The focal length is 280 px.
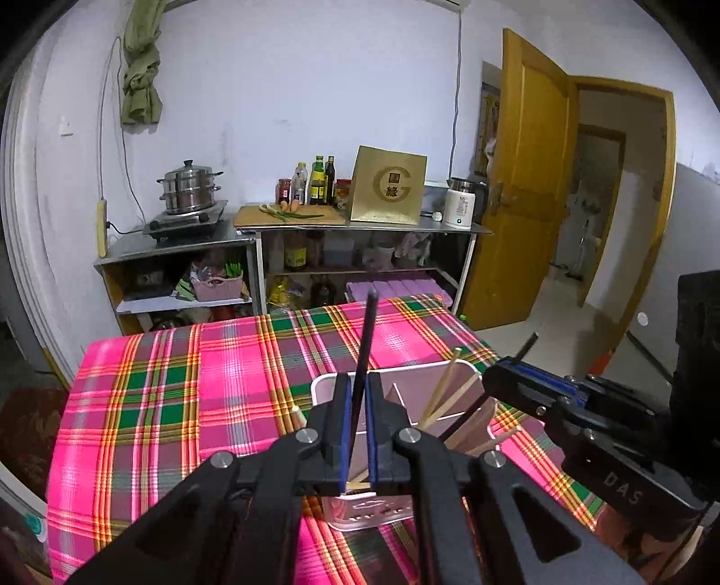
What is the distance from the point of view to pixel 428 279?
161.9 centimetres

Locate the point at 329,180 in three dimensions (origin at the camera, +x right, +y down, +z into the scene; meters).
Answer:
(-0.136, -0.663, 1.313)

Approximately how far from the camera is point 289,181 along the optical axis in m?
1.283

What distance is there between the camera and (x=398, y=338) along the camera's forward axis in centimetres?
49.7

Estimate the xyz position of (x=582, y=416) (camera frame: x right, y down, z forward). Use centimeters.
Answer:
(10.2, 4.8, 8.6)

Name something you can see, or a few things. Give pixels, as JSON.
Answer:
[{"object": "black chopstick", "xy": [362, 360]}, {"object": "pink utensil holder", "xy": [455, 383]}]

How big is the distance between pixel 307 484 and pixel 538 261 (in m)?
2.104

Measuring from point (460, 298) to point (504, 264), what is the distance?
41.2cm

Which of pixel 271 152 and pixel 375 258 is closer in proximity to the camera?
pixel 271 152

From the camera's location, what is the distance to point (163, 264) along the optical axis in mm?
1018

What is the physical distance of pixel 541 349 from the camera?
65.10 inches

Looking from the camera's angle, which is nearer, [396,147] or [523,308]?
[396,147]

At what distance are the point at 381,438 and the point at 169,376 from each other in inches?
16.31

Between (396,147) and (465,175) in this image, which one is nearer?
(396,147)

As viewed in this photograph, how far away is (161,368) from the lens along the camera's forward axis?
1.195 ft

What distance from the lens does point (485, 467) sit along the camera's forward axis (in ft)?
0.200

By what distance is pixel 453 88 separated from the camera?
119.2cm

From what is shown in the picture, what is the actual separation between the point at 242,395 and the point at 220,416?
0.154ft
